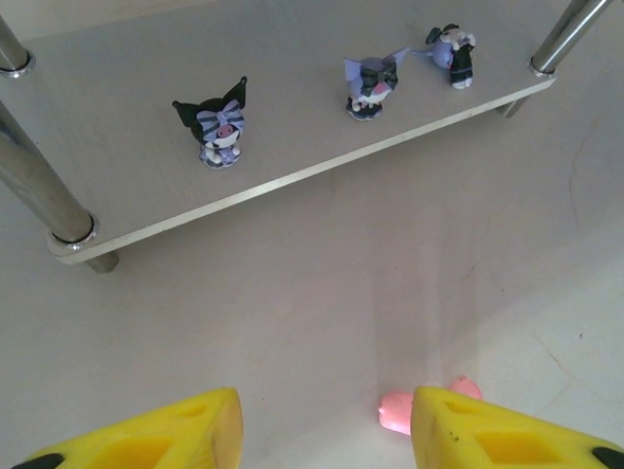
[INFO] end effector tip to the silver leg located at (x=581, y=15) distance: 441 mm
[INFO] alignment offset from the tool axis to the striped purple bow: 76 mm to the left, then 32 mm up
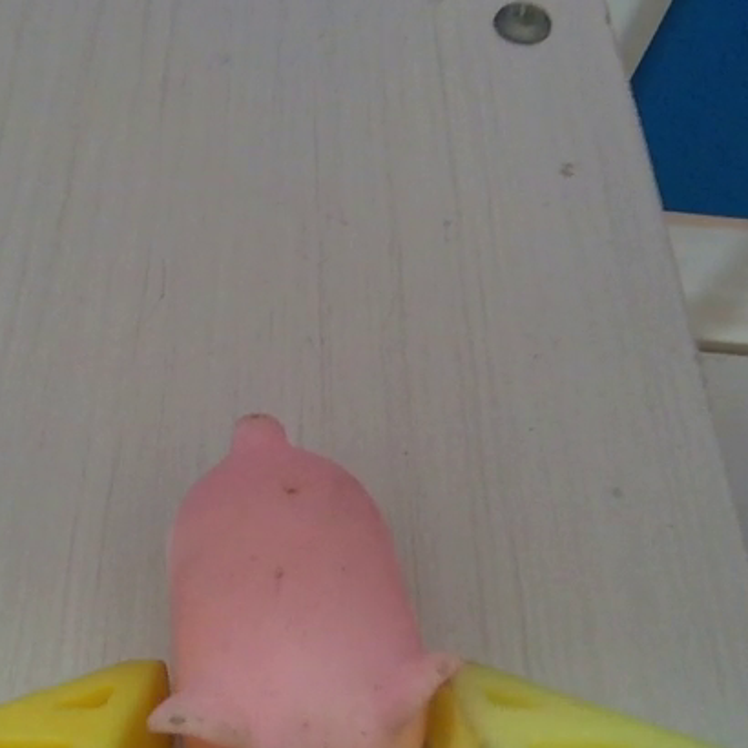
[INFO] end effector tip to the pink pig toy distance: 27 mm
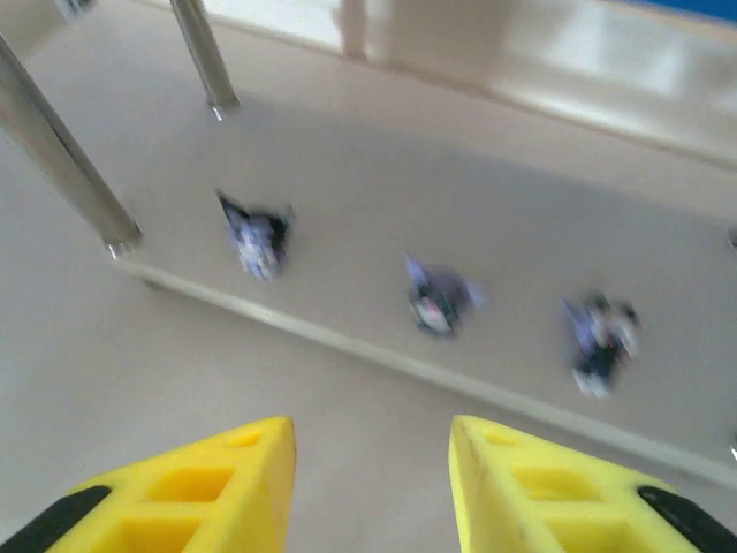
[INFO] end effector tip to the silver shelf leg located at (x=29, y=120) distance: 264 mm
